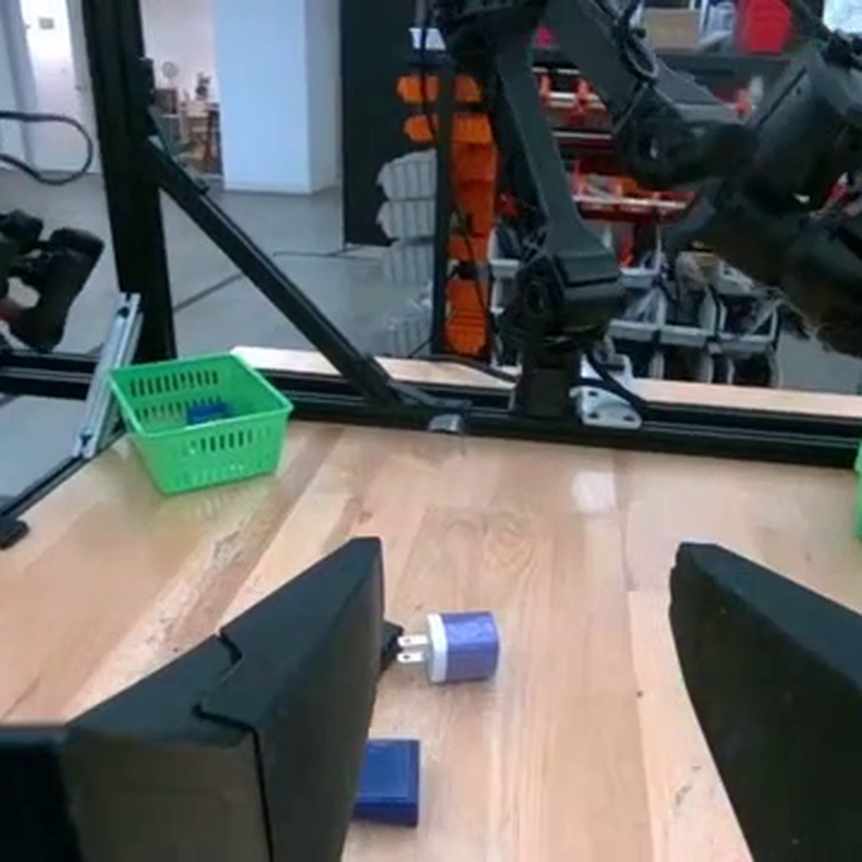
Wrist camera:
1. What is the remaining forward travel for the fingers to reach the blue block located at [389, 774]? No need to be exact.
16cm in the pointing direction.
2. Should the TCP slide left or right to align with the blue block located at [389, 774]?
It's left for the blue block located at [389, 774].
